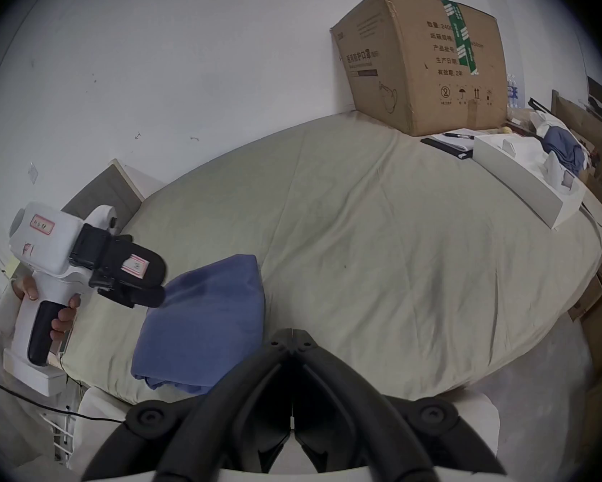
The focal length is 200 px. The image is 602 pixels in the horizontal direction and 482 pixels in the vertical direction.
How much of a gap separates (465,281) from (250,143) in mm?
1107

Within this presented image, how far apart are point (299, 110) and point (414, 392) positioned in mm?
1202

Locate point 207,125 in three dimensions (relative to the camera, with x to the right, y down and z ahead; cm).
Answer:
(-51.9, -65.6, 96.0)

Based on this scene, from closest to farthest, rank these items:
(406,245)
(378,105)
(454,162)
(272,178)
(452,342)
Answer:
1. (452,342)
2. (406,245)
3. (454,162)
4. (272,178)
5. (378,105)

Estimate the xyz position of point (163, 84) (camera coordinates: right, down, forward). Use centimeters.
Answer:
(-73.7, -87.3, 73.5)

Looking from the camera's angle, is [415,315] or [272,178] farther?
[272,178]

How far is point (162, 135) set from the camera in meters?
0.934

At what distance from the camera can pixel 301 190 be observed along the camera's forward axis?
18.52 inches

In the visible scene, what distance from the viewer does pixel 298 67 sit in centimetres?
81.6

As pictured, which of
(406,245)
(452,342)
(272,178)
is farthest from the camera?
(272,178)

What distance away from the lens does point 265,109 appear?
0.952 metres

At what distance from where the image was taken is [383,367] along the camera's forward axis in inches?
7.06

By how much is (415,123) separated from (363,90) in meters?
0.417

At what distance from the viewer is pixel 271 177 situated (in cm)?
57.8

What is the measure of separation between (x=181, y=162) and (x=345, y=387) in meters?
1.375

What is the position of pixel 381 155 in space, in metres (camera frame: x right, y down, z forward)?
(0.216, -0.227, 0.489)

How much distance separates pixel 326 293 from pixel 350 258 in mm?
64

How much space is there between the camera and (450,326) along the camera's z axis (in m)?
0.181

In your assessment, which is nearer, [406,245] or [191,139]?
[406,245]

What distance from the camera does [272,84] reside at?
0.865m

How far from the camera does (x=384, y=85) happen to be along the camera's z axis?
56.7 cm

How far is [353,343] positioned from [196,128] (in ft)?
4.096

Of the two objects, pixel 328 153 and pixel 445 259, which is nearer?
pixel 445 259
